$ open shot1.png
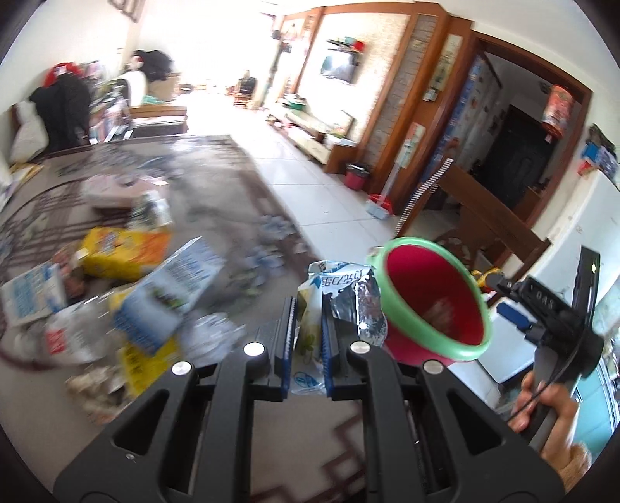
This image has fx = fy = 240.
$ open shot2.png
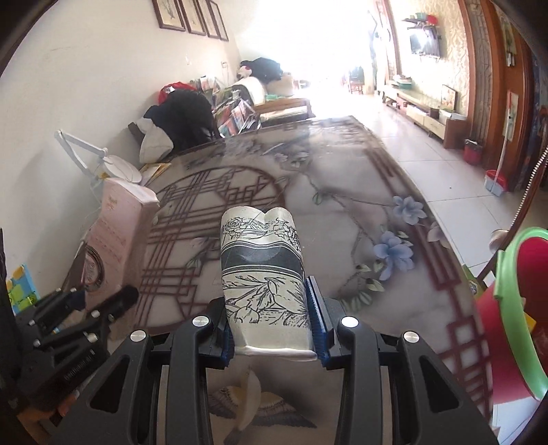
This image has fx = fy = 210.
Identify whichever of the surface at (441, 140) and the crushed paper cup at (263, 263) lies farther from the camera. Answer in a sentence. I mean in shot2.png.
The surface at (441, 140) is the farther one.
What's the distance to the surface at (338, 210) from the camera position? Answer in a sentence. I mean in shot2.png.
It's 1.0 ft away.
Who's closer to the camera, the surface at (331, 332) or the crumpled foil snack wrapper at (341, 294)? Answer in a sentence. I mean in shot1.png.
That would be the surface at (331, 332).
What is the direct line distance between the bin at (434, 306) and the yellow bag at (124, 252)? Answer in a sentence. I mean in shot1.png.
My estimate is 1.8 ft.
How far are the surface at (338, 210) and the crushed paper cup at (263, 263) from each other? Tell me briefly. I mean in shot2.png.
About 0.8 ft apart.
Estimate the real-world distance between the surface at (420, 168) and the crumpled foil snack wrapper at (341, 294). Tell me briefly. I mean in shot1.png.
Straight line: 7.7 ft.
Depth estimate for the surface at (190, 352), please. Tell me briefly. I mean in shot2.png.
Roughly 0.2 ft.
